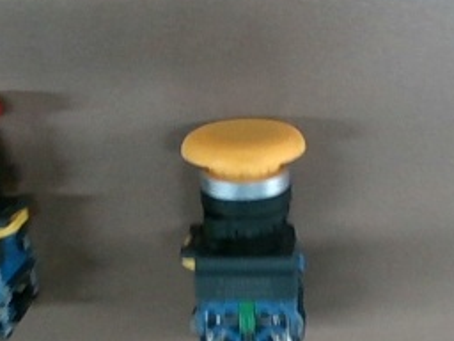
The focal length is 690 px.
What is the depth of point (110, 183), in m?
0.244
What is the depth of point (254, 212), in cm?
21.7
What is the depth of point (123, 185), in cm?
24.4
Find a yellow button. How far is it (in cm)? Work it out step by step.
Location: (247, 148)
Opposite edges: (181, 150), (304, 150)
Apparent span = 304 - 181 = 123 px
True span ≈ 3.9 cm
Depth = focal length × true span / apparent span = 690 × 3.9 / 123 = 21.9 cm
